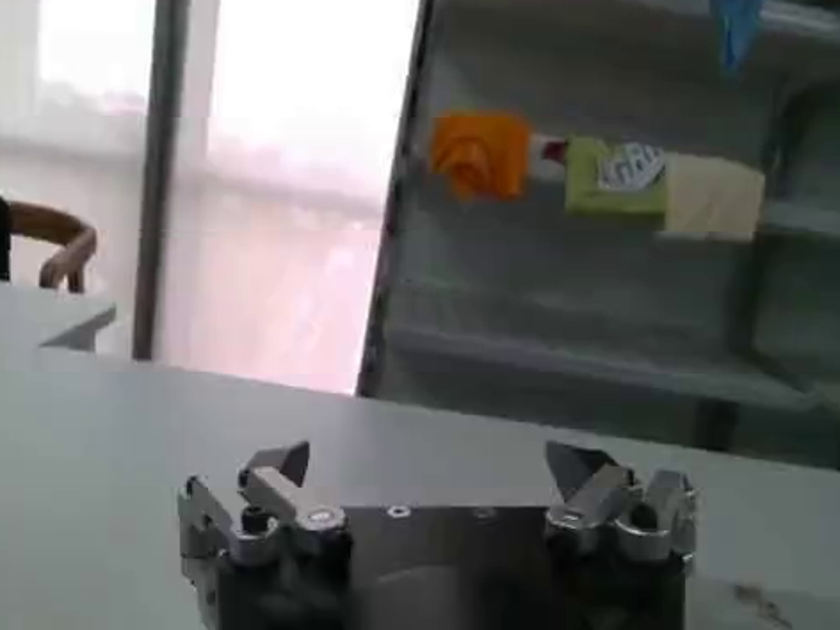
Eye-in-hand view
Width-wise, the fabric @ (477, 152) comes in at 0.179m.
